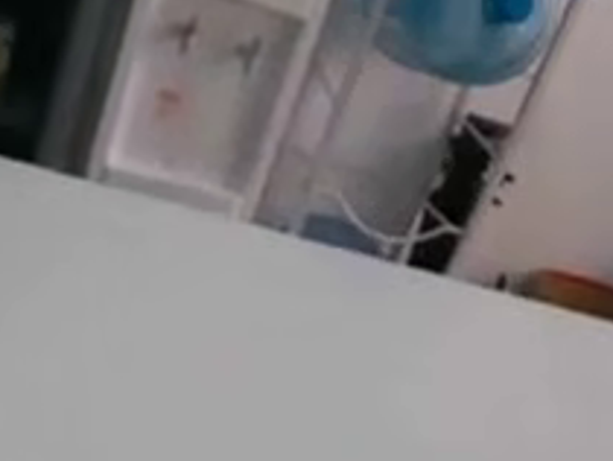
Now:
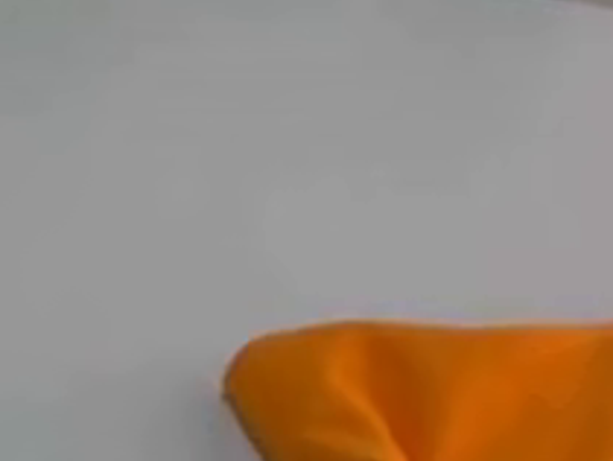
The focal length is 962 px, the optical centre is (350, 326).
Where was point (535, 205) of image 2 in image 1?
[11, 428]
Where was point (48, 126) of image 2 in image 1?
out of view
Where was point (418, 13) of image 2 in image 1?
[75, 226]
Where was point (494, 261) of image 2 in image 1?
out of view
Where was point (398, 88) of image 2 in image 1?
out of view
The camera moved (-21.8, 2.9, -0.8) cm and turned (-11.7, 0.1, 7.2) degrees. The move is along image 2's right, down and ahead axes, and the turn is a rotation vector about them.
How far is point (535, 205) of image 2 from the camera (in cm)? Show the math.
Match in image 1: (11, 428)
Lens distortion: small
Without the rotation = (11, 428) rotated by (11.7, -0.1, -7.2) degrees = (14, 273)
Parallax in x = 14 - 535 = -521 px
Pixels from centre = 14 - 350 = -336 px
Depth = (focal length × move right - pixels from centre × move ahead) / parallax = (962 × (-21.8) - (-336) × (-0.8)) / (-521) = (-20971.6 - 268.8) / (-521) = -21240.4 / (-521) = 40.8 cm
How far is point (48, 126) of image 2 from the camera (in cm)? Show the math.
Match in image 1: out of view, so can't triangulate
Depth ≈ 34.7 cm
